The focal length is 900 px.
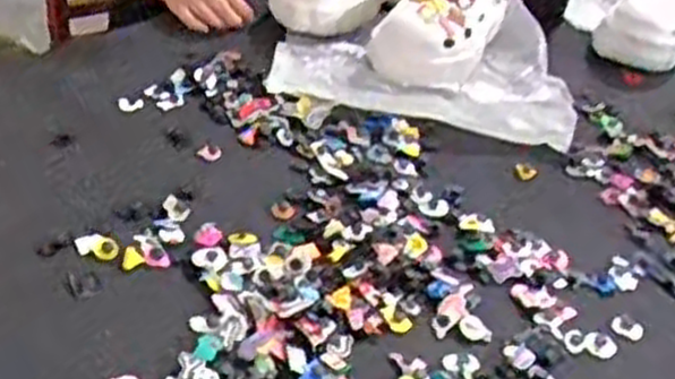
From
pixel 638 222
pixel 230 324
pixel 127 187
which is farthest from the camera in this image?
pixel 638 222

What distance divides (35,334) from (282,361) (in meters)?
0.198

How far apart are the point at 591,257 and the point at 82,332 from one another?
0.487 meters

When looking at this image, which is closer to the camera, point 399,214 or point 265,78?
point 399,214

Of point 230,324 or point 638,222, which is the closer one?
point 230,324

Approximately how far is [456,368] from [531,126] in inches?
15.09

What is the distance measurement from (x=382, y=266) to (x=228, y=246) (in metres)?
0.141

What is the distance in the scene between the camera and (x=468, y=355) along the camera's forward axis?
757 millimetres

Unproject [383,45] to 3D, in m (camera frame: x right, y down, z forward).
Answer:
(0.052, -0.168, 1.066)

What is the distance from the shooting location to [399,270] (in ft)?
2.683

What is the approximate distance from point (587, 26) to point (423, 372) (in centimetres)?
65.7

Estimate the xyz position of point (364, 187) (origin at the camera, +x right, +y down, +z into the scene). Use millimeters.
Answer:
(26, -2, 902)

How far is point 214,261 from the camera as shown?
78.1 cm

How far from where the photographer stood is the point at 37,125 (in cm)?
90.2

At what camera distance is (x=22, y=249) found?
0.760 m

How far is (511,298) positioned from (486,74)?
1.293 ft

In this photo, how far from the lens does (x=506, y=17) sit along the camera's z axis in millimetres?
1171

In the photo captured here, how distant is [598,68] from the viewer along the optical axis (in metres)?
1.174

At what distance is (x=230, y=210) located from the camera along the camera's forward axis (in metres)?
0.859

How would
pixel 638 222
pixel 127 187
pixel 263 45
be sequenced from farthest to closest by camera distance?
pixel 263 45 > pixel 638 222 > pixel 127 187

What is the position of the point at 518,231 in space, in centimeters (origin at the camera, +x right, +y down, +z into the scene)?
(17.7, 4.2, 90.6)

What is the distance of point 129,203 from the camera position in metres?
0.830

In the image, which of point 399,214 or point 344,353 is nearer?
point 344,353
